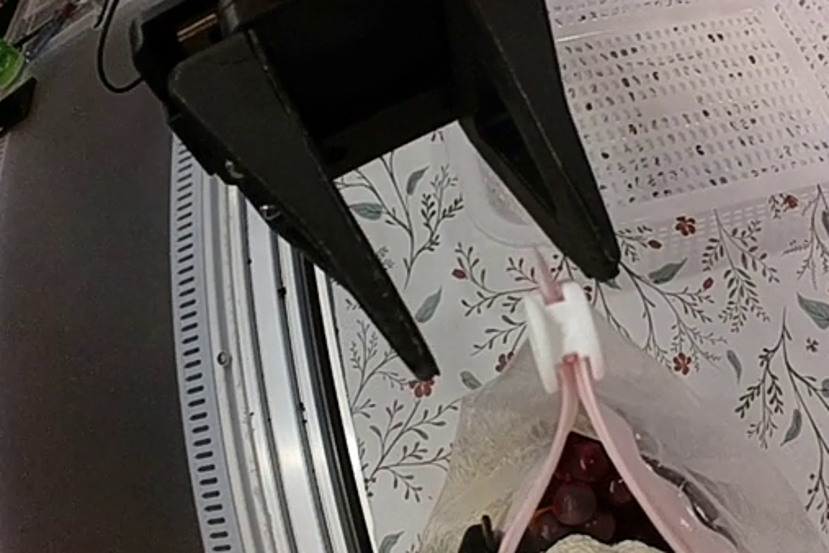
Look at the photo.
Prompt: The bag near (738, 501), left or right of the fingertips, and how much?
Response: 16.8cm right

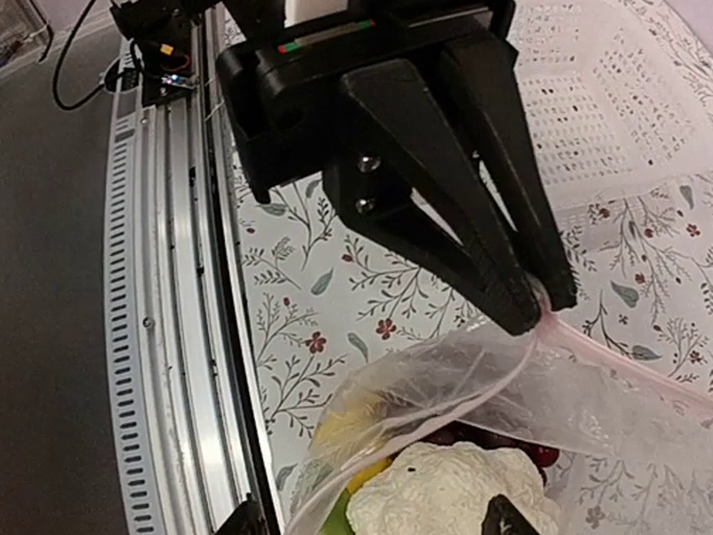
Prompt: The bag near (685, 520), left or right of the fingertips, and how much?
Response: 28.6cm right

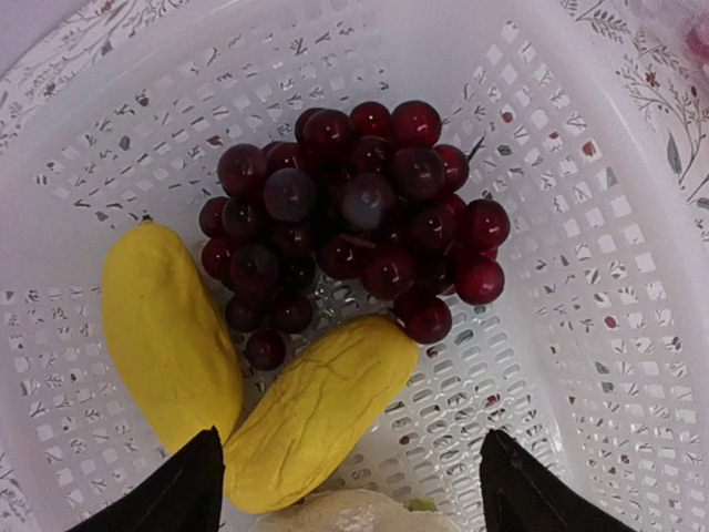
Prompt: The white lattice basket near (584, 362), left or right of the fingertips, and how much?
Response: 10.7cm right

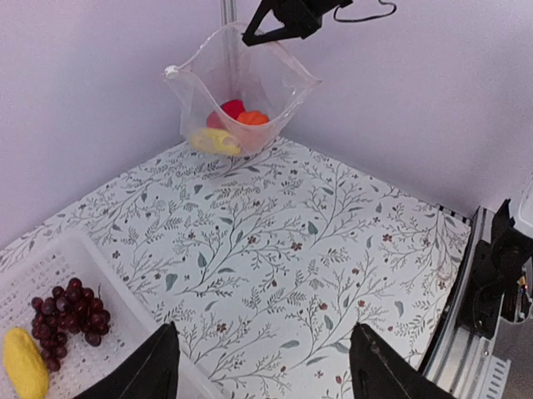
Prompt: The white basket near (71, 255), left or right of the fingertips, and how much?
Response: 28.7cm left

